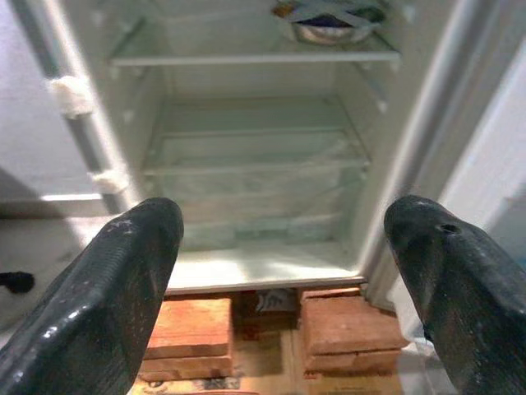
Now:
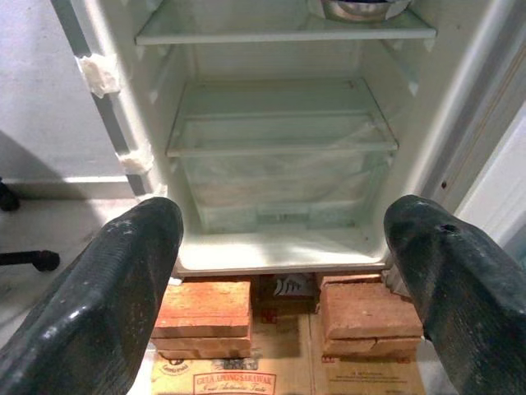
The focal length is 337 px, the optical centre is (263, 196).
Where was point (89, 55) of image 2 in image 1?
[60, 77]
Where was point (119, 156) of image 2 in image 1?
[93, 176]
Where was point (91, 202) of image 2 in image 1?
[69, 220]
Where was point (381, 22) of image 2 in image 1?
[349, 45]
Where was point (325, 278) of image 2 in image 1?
[305, 293]
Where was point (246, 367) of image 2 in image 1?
[227, 386]
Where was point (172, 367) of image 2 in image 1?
[151, 389]
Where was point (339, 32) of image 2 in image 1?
[309, 54]
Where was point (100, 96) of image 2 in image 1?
[72, 117]
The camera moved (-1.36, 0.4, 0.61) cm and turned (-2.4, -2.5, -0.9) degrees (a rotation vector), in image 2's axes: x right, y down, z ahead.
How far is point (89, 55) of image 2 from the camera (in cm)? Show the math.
In image 1: (60, 77)
Lens distortion: small
Without the rotation = (60, 77) rotated by (2.4, 2.5, 0.9) degrees = (79, 61)
Parallax in x = 79 − 89 = -10 px
Pixels from centre = 79 − 263 = -184 px
Depth = (focal length × move right − pixels from centre × move ahead) / parallax = (337 × (-1.36) − (-184) × 0.61) / (-10) = (-458.32 − (-112.24)) / (-10) = -346.08 / (-10) = 34.6 cm
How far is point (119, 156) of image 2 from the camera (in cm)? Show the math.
In image 1: (93, 176)
Lens distortion: small
Without the rotation = (93, 176) rotated by (2.4, 2.5, 0.9) degrees = (111, 160)
Parallax in x = 111 − 119 = -8 px, too small to triangulate
Depth ≈ 43.6 cm
